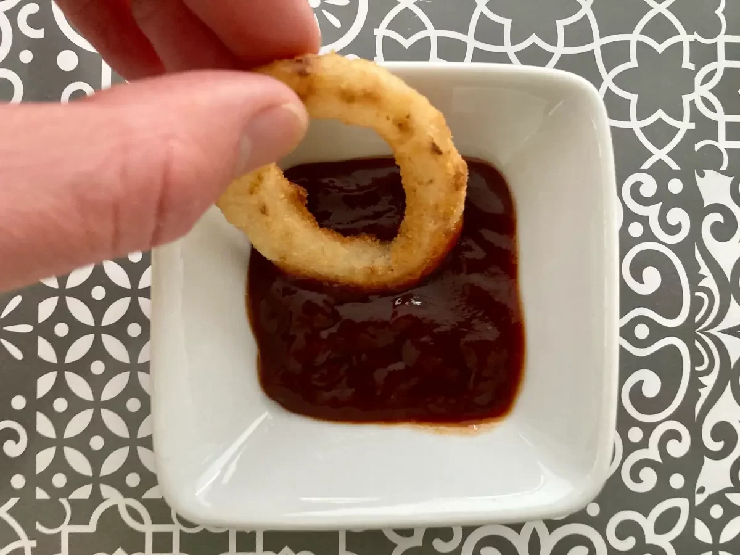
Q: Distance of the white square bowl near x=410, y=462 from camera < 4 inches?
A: nope
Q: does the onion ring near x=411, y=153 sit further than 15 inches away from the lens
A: nope
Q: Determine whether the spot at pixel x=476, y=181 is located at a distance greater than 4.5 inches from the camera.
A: yep
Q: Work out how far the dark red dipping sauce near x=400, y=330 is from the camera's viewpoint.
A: 8.1 inches
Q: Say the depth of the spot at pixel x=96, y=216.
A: 5.9 inches
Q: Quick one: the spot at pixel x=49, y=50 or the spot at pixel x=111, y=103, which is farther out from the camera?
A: the spot at pixel x=49, y=50
